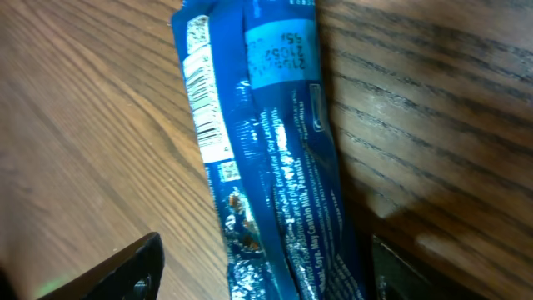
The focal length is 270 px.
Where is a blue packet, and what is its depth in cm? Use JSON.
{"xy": [248, 46], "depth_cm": 8.1}
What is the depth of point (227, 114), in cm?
8.5
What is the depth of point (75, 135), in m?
0.186
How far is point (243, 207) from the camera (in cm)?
8.6
